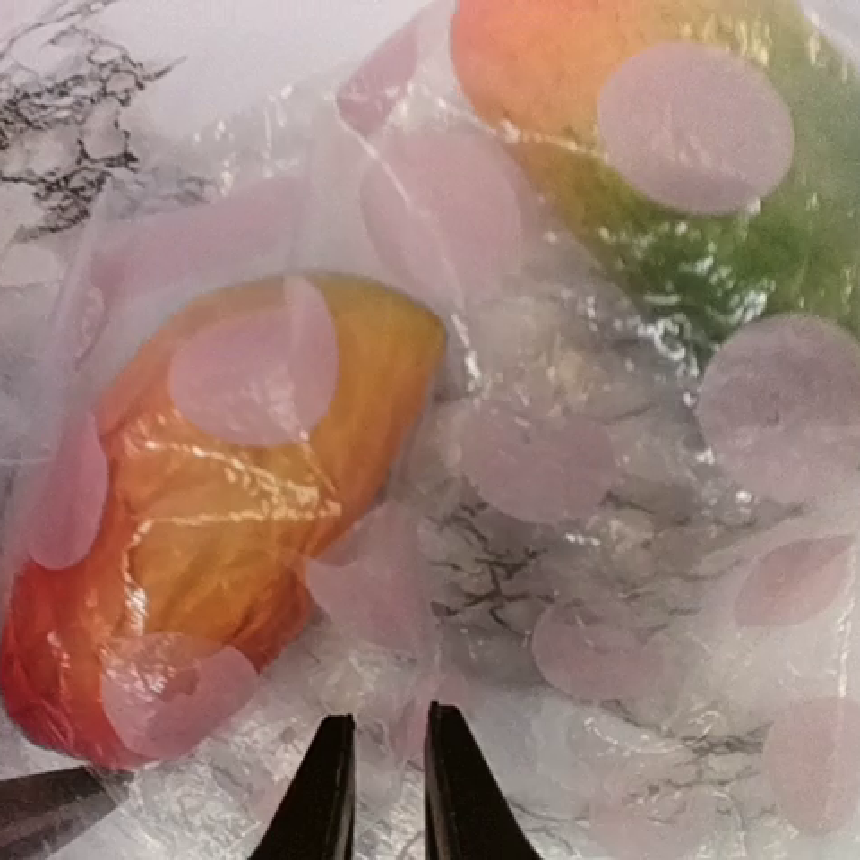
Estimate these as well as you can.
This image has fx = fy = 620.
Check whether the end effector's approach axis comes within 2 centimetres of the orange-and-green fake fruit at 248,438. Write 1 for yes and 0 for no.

0

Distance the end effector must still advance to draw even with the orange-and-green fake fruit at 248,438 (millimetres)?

16 millimetres

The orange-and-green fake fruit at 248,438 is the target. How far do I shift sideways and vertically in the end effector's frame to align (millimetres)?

left 21 millimetres, then up 47 millimetres

